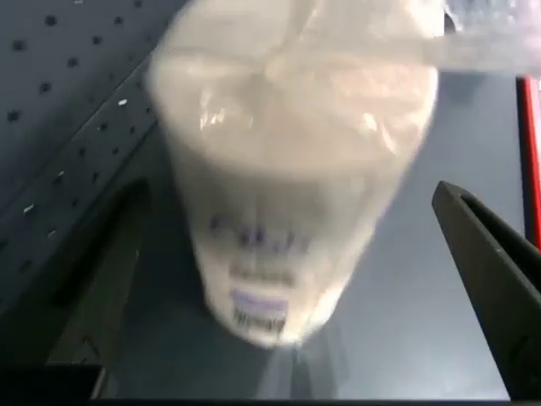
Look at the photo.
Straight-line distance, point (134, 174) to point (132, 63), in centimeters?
approximately 7.9 centimeters
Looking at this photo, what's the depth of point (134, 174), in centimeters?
approximately 27.7 centimeters
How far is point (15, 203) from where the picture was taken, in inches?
approximately 8.0 inches
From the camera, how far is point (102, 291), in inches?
approximately 3.4 inches
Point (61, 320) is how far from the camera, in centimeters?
approximately 7.1 centimeters
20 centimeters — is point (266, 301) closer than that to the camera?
yes
